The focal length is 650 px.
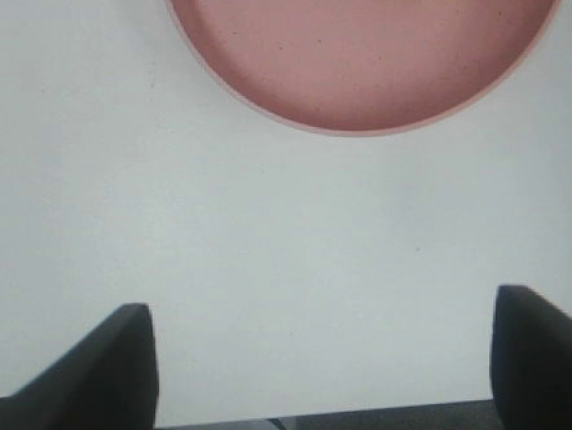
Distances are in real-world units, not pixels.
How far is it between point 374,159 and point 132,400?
26.3cm

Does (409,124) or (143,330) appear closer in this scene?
(143,330)

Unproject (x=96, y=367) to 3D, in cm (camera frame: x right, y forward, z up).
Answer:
(-2.6, 9.2, -2.1)

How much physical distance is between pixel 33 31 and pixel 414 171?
0.732 feet

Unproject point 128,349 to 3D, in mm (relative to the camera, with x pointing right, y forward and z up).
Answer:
(-25, 105, -21)

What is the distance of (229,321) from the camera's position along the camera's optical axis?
36.6 cm

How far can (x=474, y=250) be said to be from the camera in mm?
356

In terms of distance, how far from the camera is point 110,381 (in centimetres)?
9.8

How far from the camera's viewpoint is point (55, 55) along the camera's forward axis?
14.09 inches

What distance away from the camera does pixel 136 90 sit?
0.36 m

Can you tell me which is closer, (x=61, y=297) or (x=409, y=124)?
(x=409, y=124)

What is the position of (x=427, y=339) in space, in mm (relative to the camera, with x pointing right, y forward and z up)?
(78, 361, -69)

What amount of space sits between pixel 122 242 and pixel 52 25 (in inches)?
4.93

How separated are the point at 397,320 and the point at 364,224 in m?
0.06

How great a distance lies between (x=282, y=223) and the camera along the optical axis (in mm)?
360

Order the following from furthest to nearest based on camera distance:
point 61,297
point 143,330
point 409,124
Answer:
1. point 61,297
2. point 409,124
3. point 143,330

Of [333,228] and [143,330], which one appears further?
[333,228]

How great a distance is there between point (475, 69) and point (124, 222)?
208mm

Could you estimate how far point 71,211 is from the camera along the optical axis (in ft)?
1.20

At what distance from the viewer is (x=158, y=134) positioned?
359mm

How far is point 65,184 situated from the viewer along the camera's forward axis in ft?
1.20

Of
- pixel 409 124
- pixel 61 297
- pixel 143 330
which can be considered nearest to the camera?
pixel 143 330

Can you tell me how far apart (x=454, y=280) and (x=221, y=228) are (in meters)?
0.13
